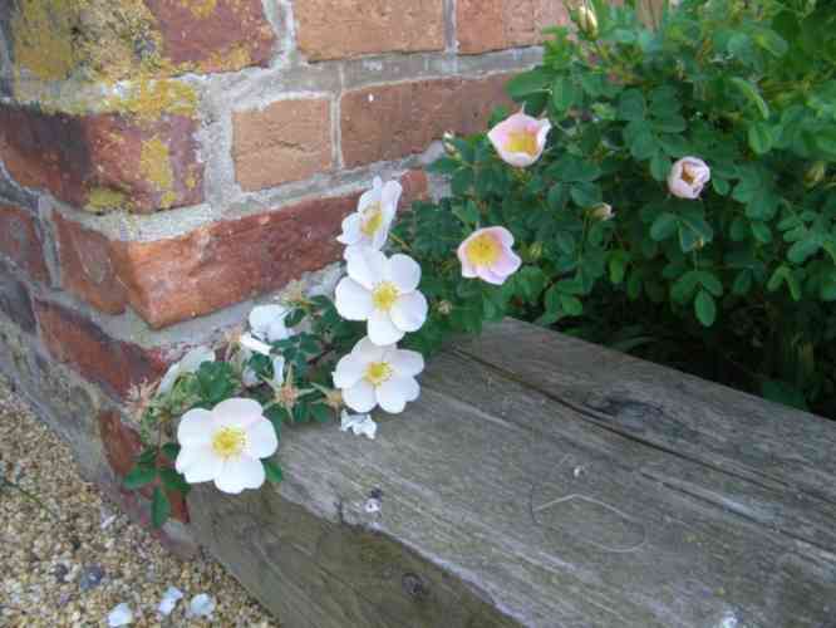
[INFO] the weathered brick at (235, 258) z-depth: 88 cm
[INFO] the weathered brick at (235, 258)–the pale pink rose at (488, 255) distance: 22 cm
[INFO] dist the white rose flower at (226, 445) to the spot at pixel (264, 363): 7 cm
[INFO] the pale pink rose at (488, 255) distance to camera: 77 cm
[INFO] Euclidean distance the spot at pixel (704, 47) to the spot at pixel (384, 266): 26 cm
